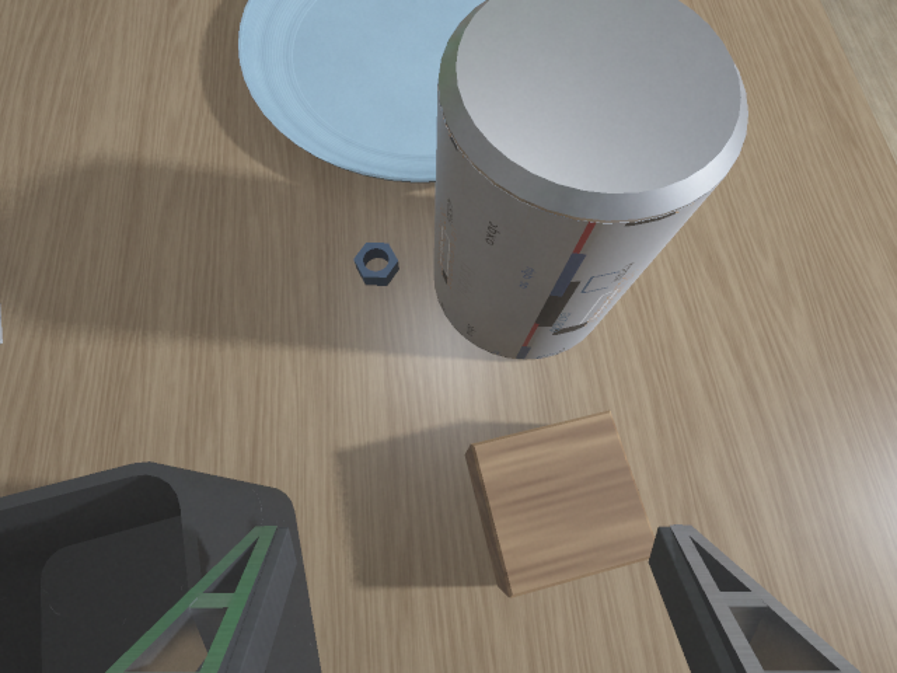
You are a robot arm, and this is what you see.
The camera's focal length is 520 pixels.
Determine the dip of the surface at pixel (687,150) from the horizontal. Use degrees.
About 0°.
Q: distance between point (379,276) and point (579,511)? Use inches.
About 4.6 in.
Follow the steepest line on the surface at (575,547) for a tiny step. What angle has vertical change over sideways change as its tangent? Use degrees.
About 0°.
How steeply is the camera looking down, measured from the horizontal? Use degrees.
About 70°.
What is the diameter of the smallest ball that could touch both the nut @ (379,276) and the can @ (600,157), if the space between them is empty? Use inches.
About 0.6 in.
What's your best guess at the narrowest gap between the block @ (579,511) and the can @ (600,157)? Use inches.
About 1.1 in.
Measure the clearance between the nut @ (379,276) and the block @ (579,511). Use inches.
About 3.0 in.
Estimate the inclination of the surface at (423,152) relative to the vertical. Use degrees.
About 84°.
